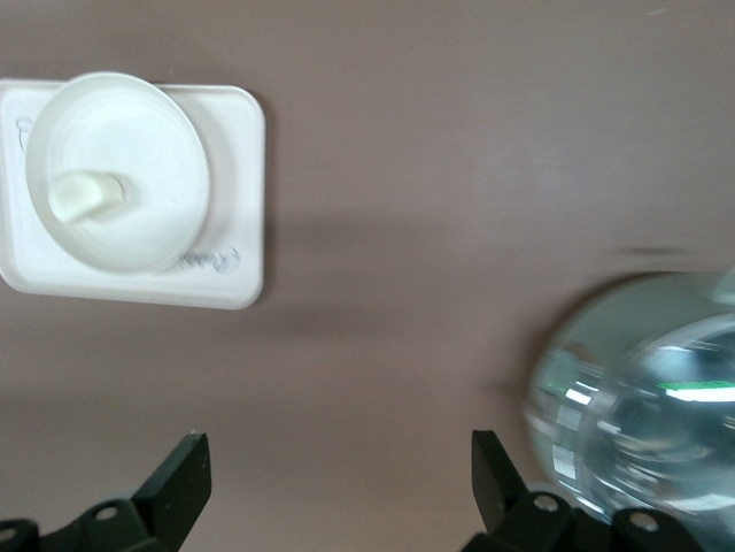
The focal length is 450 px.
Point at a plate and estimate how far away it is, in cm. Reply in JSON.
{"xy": [108, 123], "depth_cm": 45.5}
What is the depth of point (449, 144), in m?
0.42
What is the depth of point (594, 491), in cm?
33.3
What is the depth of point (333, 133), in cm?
43.4
